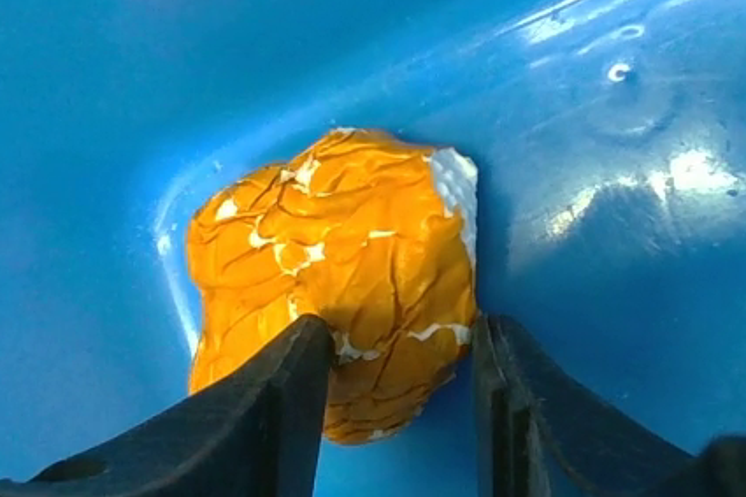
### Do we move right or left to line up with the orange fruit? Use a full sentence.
To bring the tool in line with the orange fruit, nudge it left.

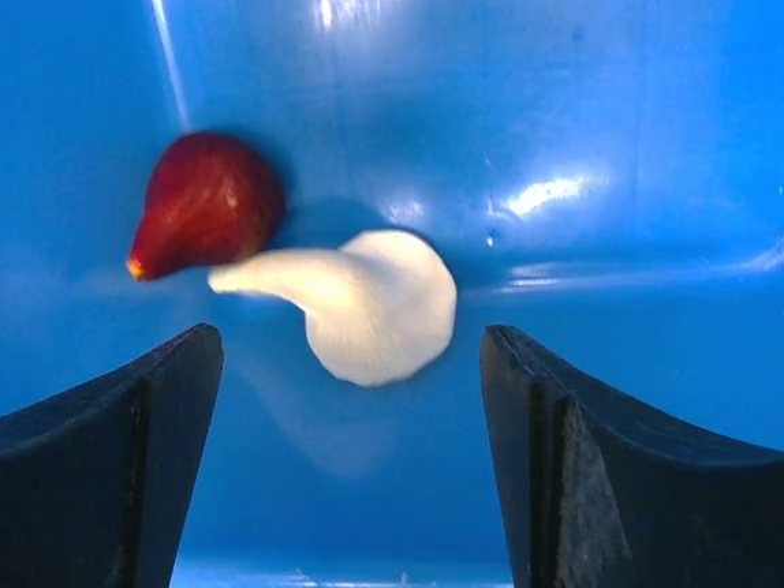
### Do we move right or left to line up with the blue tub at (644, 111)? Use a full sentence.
To bring the tool in line with the blue tub, nudge it right.

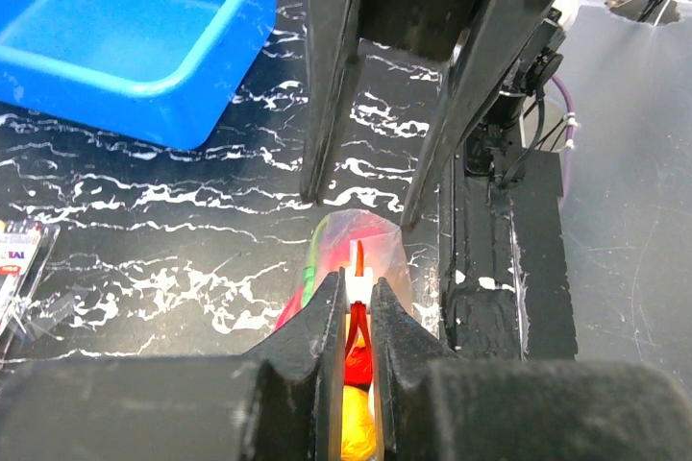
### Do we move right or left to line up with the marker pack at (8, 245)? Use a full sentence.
To bring the tool in line with the marker pack, nudge it left.

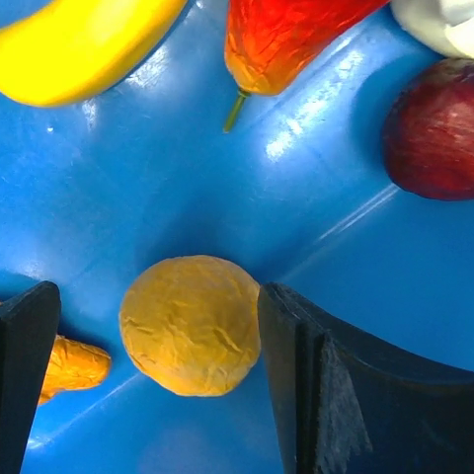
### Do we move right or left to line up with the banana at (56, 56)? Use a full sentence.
To bring the tool in line with the banana at (56, 56), nudge it left.

